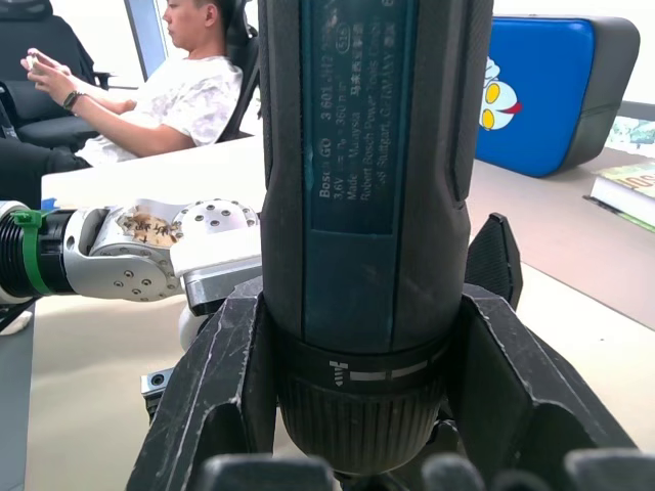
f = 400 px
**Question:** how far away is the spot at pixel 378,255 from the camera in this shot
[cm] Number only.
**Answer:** 6.2

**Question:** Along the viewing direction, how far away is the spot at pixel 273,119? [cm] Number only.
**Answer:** 6.2

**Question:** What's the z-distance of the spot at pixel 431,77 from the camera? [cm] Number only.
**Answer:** 5.6

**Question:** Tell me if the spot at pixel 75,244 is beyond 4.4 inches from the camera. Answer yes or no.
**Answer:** Yes

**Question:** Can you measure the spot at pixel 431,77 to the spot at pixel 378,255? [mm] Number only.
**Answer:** 27

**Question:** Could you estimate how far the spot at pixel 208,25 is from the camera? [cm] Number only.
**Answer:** 123.3

